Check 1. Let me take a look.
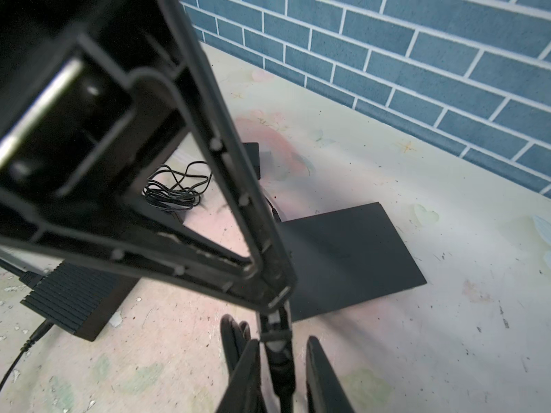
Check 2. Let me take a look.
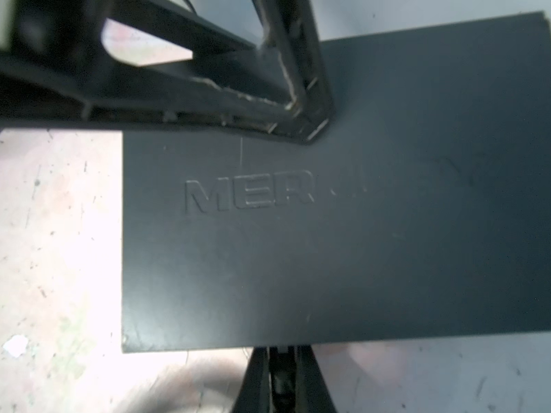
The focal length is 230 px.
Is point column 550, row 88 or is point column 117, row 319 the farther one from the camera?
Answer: point column 117, row 319
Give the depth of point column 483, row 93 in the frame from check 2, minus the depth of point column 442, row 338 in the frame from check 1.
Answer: -138 mm
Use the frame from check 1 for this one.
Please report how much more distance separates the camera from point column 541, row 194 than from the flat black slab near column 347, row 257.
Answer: about 97 mm
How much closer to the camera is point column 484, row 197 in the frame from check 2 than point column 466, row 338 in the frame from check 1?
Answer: 146 mm
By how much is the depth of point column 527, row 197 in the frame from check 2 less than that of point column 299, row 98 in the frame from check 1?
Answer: 398 mm
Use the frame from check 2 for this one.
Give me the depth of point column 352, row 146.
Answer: about 87 mm
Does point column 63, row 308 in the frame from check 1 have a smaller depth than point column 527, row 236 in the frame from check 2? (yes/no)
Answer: no
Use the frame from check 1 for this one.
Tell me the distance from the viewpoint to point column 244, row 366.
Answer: about 75 mm
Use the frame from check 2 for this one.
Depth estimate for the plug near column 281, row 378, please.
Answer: about 81 mm
